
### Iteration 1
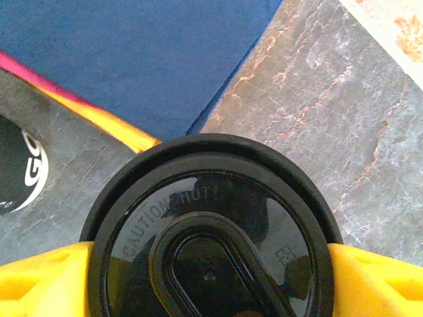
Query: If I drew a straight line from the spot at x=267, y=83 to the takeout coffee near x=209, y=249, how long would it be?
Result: Approximately 17.7 centimetres.
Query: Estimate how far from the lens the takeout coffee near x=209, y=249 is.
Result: It's roughly 8.4 centimetres from the lens.

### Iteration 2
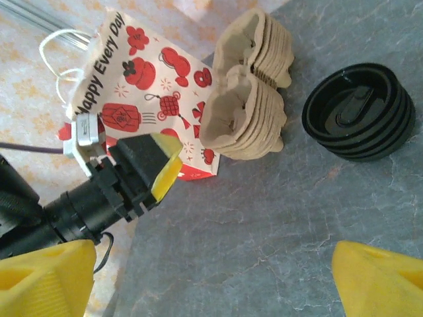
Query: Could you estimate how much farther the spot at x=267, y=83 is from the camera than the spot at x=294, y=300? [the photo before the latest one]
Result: 14.9 centimetres more distance.
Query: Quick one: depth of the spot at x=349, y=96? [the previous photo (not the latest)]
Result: 23.0 centimetres from the camera.
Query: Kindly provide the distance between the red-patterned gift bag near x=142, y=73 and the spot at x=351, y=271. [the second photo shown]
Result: Just about 41.0 centimetres.
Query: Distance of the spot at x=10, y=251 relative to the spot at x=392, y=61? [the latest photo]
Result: Roughly 44.2 centimetres in a straight line.
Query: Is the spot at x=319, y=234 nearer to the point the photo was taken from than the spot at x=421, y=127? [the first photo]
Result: Yes
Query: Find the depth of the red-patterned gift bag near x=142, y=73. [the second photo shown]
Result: Roughly 41.8 centimetres.
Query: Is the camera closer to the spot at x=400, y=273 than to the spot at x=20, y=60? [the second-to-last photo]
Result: Yes
